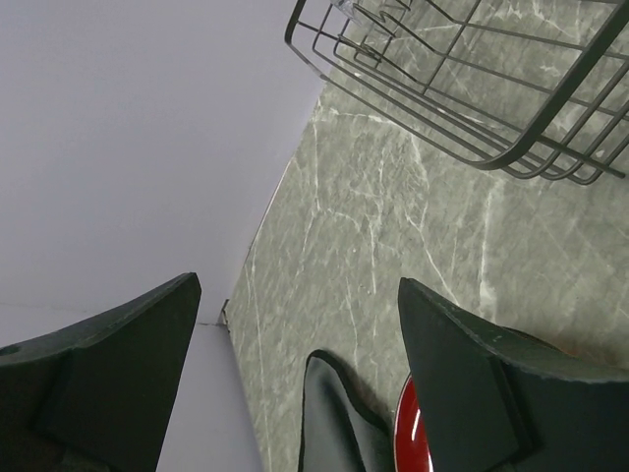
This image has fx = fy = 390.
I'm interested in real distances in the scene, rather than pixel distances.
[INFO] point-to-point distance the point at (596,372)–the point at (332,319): 41cm
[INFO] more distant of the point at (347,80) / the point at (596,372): the point at (347,80)
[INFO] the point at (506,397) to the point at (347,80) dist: 55cm
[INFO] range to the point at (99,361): 8cm
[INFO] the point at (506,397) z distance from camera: 7cm
